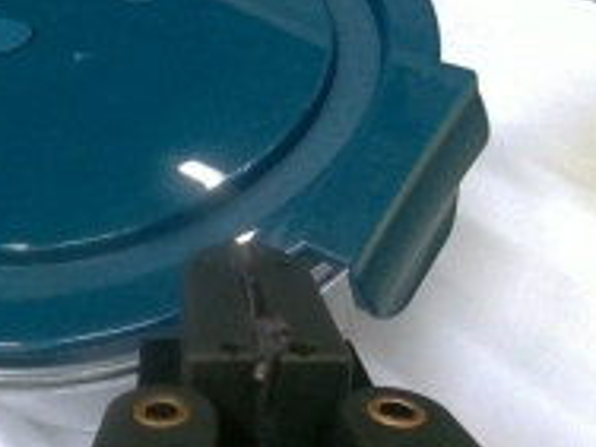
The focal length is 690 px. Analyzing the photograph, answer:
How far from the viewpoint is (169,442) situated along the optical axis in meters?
0.07

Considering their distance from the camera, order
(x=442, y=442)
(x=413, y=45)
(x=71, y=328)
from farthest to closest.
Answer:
1. (x=413, y=45)
2. (x=71, y=328)
3. (x=442, y=442)

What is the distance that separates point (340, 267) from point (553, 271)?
0.11 meters

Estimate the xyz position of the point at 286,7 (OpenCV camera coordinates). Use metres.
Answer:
(-0.003, -0.048, 0.161)

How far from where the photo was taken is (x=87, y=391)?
4.26 inches

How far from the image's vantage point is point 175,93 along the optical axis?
14.4 cm

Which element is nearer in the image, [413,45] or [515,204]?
[413,45]

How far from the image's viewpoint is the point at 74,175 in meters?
0.13

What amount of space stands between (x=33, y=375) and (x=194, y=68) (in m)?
0.08

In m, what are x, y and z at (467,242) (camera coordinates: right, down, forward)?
(0.044, 0.006, 0.197)

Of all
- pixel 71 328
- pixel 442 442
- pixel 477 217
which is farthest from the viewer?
pixel 477 217

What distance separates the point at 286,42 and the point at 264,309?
0.08 metres

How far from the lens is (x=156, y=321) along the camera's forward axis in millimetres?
98

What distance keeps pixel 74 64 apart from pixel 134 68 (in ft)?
0.05

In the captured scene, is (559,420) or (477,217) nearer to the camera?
(559,420)

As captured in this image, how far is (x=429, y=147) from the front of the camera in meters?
0.11

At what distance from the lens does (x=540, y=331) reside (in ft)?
0.58

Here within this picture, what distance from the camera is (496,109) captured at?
229 mm

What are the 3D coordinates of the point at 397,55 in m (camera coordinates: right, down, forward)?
(0.017, -0.030, 0.133)

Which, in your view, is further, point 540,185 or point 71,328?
point 540,185

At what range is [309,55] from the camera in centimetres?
14.3

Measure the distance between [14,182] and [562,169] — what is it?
15.1 cm

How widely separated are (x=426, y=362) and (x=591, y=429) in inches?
1.44
